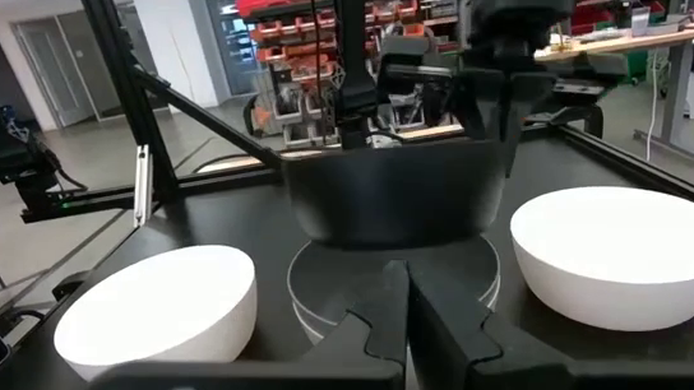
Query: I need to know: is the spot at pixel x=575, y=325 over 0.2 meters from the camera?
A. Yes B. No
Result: A.
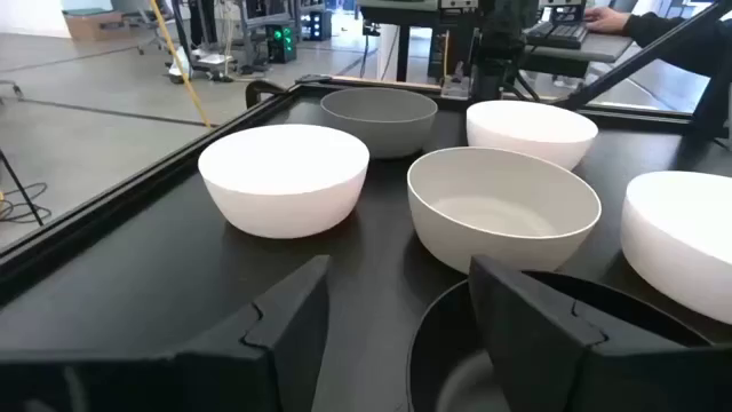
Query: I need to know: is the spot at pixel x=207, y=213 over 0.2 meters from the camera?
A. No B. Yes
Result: B.
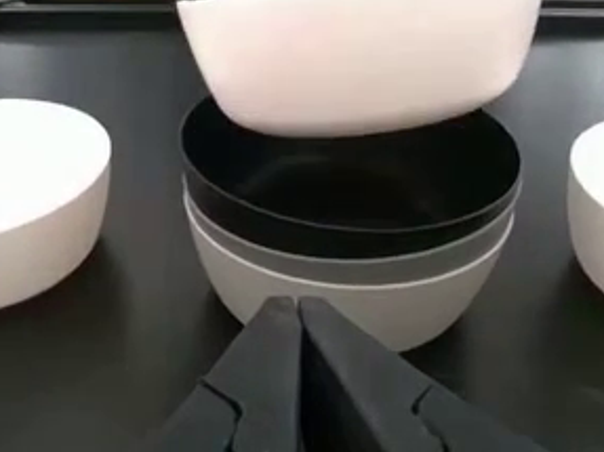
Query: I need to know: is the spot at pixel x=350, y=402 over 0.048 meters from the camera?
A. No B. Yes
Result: B.
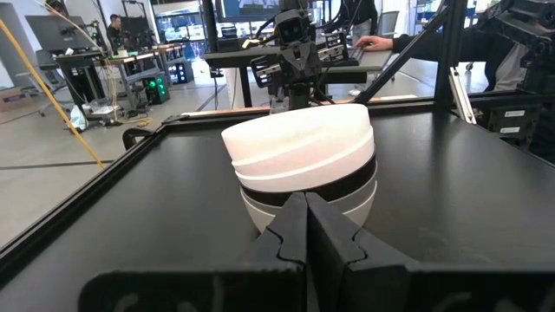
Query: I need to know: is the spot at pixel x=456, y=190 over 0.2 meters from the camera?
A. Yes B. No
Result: A.
